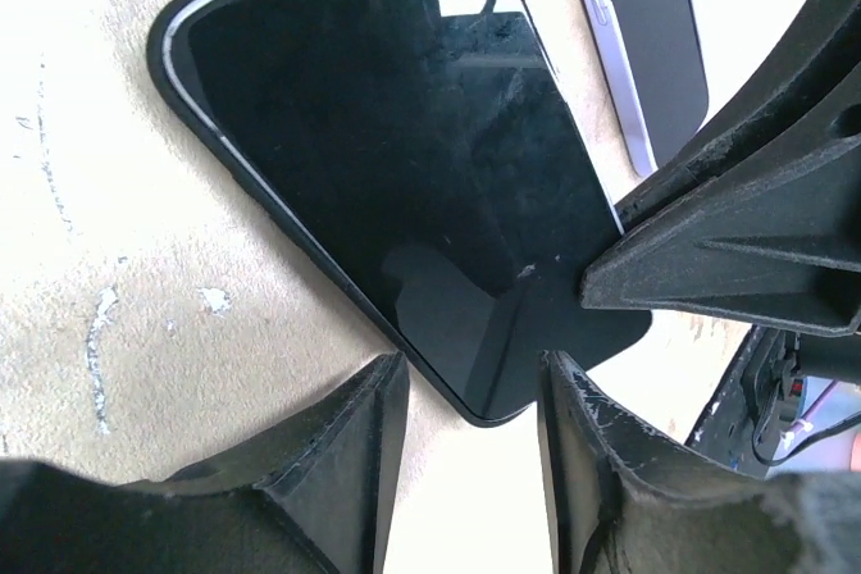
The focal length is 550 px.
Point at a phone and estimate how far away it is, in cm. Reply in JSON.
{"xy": [352, 73], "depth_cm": 11.8}
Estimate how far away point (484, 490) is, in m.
0.204
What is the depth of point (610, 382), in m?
0.266
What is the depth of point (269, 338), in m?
0.138
